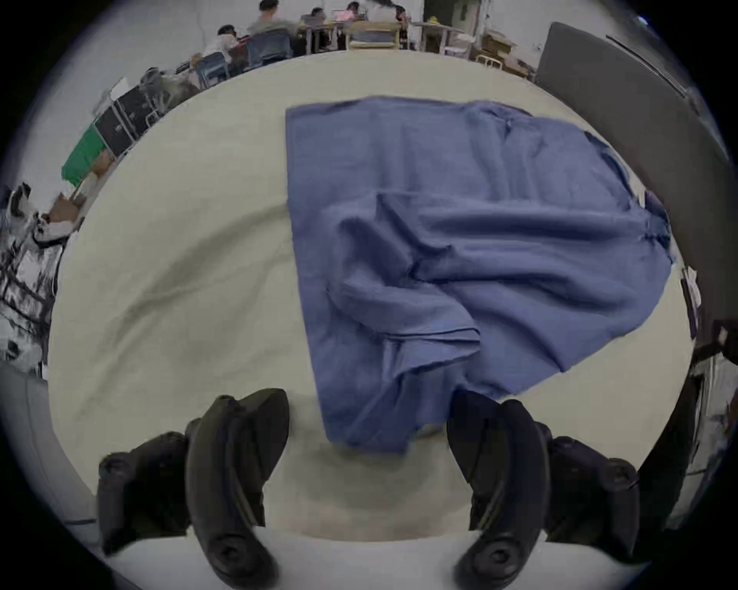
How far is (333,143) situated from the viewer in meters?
0.179

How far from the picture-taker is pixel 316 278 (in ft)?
0.421

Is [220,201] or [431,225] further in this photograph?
[220,201]

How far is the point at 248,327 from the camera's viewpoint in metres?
0.116

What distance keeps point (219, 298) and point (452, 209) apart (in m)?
0.168

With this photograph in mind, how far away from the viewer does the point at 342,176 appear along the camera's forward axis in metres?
0.158

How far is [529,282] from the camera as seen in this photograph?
123 millimetres

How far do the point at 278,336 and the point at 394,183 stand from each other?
0.439 ft

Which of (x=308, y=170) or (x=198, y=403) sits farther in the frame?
(x=308, y=170)

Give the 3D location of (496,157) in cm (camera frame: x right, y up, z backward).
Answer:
(13.4, 14.6, -17.4)

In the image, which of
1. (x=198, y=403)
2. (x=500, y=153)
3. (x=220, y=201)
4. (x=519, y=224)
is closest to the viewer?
(x=198, y=403)

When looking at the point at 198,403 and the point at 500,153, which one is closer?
the point at 198,403

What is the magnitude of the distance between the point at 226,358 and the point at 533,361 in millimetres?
212

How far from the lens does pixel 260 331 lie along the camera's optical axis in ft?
0.381

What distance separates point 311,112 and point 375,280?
26.4 cm

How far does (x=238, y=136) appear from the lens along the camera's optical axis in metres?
0.206

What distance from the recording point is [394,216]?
13.1 centimetres

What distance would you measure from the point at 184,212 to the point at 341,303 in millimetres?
190

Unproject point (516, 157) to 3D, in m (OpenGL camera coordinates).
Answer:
(0.166, 0.157, -0.177)

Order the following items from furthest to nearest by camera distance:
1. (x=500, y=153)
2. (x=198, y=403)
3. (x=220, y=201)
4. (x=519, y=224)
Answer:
(x=500, y=153) → (x=220, y=201) → (x=519, y=224) → (x=198, y=403)

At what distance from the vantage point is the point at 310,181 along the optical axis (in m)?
0.157

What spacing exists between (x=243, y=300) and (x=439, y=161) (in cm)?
19.4

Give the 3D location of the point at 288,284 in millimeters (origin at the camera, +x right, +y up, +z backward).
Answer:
(-49, 7, -126)
